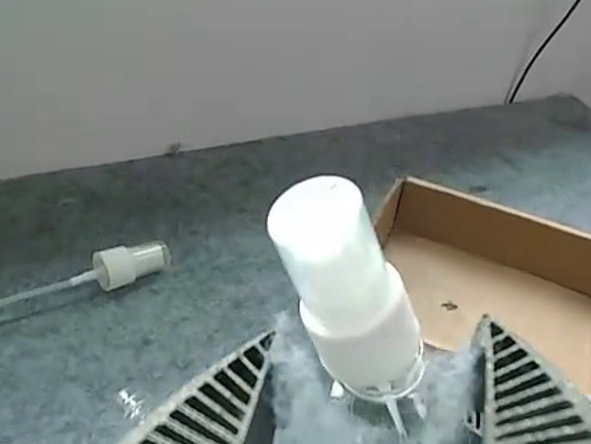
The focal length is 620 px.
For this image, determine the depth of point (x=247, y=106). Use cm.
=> ~52.8 centimeters
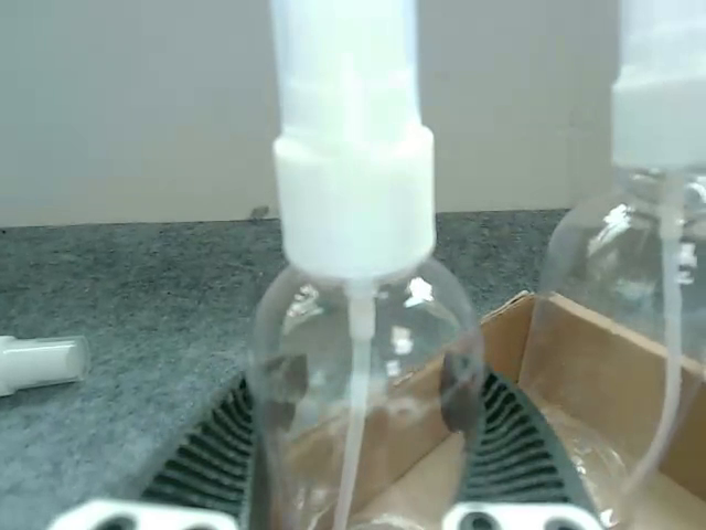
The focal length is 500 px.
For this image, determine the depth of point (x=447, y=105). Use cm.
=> ~28.7 centimeters
